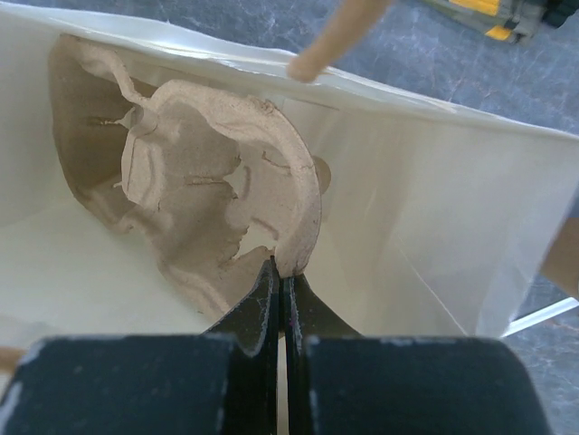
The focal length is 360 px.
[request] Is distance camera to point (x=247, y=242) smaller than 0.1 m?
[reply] No.
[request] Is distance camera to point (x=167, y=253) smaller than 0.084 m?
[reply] No.
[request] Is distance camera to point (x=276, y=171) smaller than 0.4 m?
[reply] Yes.
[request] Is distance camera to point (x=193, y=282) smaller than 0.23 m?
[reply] Yes.
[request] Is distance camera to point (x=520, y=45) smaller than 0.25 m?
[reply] No.
